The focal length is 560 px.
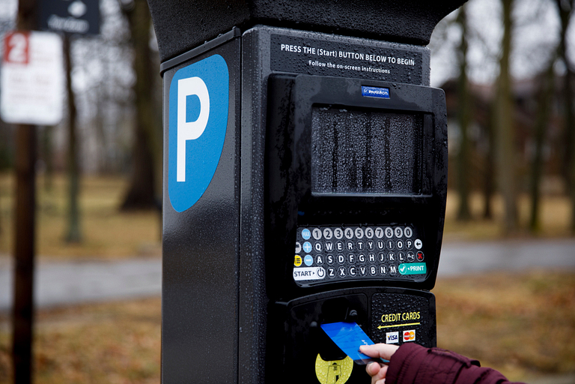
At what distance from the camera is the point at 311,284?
56.2 inches

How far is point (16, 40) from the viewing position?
390 centimetres

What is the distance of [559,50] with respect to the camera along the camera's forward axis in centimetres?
1426

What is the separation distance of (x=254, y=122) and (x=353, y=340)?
601mm

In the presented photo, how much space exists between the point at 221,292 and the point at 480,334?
16.0ft

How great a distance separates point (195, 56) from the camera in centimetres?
163

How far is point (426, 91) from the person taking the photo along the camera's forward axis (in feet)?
5.05

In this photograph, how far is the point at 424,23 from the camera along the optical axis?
1.67 meters

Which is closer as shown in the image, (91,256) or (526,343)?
(526,343)

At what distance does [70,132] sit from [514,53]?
1073cm

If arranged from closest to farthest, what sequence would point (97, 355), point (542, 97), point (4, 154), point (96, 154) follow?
point (97, 355) < point (542, 97) < point (4, 154) < point (96, 154)

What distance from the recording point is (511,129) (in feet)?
44.8

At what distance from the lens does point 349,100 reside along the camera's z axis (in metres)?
1.43

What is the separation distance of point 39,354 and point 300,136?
15.2ft

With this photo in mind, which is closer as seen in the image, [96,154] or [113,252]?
[113,252]

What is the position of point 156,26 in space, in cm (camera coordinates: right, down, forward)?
(-42, -53, 180)

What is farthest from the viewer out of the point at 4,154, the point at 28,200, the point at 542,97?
the point at 4,154

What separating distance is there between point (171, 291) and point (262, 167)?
59cm

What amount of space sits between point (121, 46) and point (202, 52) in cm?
1003

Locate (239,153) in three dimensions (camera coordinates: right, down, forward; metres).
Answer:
(-0.12, -0.10, 1.43)

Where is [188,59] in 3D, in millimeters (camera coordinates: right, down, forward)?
(-293, -390, 1662)

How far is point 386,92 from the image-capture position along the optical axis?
4.90ft

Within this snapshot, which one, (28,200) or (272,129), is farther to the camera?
(28,200)
